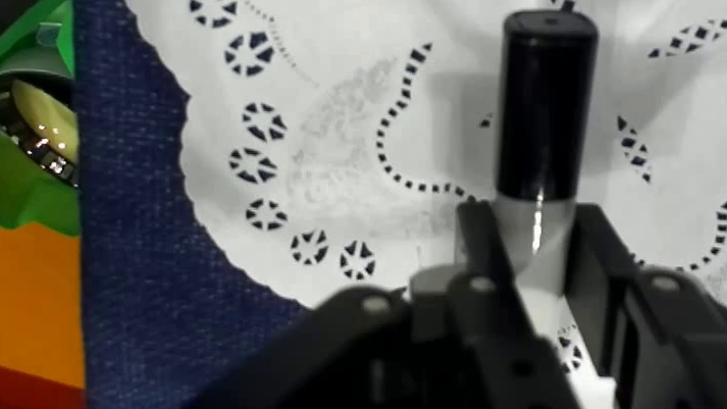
> Is the spot at pixel (296, 352) at less than 5 cm from the camera?
No
> dist the spot at pixel (632, 329) to the spot at pixel (228, 58), in centimeters? Digits only.
12
> Work out how far the spot at pixel (632, 329) is from the camera's viewpoint. Use centimeters. Digits only.
13
> What depth would a depth sensor at the camera report for the spot at pixel (228, 58), in centimeters? Digits only.
19
> the depth at the spot at pixel (257, 15), in centimeters? Digits only.
19
